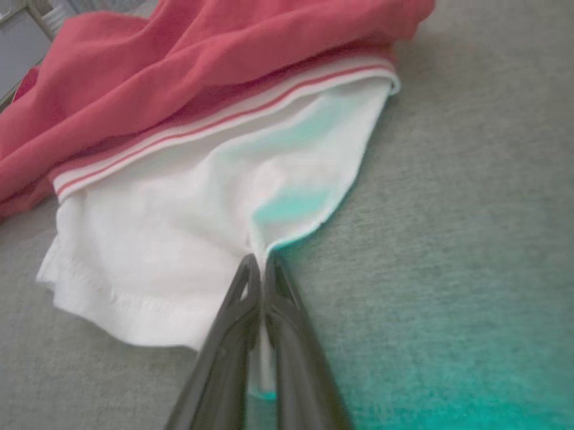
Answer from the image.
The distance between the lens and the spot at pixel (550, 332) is 3 in.
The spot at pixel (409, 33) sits 5 in from the camera.
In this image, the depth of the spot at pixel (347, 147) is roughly 4 in.
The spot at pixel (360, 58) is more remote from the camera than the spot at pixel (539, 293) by 2 in.
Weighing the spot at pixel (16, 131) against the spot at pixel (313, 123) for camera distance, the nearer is the spot at pixel (313, 123).
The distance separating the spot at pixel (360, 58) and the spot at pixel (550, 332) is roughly 4 in.
